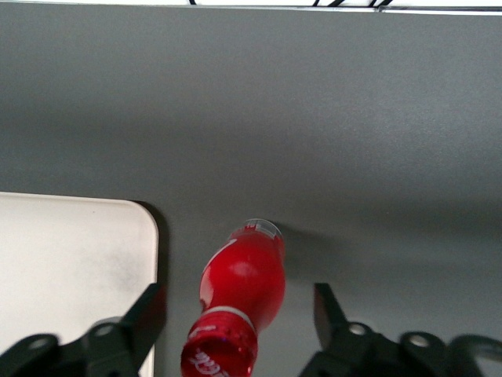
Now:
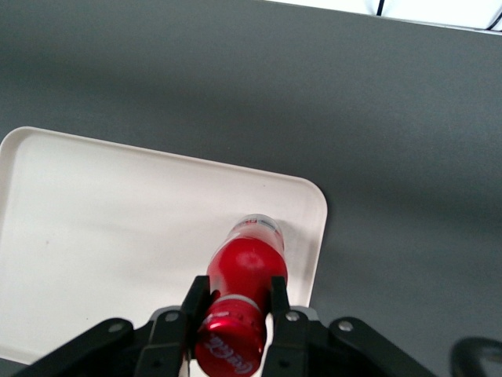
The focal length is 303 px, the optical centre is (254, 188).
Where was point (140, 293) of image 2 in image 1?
out of view
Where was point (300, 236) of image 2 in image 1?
[137, 261]
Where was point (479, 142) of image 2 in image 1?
[316, 133]
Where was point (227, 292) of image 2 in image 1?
moved
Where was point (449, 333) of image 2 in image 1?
[308, 345]
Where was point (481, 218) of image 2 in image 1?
[327, 218]
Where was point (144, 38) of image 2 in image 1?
out of view
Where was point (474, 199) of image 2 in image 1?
[317, 198]
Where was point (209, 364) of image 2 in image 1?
on the gripper
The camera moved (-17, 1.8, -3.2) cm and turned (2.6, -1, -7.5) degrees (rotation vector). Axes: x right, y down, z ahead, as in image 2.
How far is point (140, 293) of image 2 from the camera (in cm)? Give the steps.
In image 1: out of view, so can't triangulate
Depth by eye ≈ 34.3 cm
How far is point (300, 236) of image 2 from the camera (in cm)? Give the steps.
In image 1: (137, 261)
Lens distortion: small
Corrected for the turn = (137, 261) rotated by (-2.6, 1, 7.5) degrees = (132, 259)
Parallax in x = 132 - 300 = -168 px
Pixels from centre = 132 - 254 = -122 px
Depth = (focal length × move right - pixels from centre × move ahead) / parallax = (303 × (-17) - (-122) × (-3.2)) / (-168) = (-5151 - 390.4) / (-168) = -5541.4 / (-168) = 33.0 cm
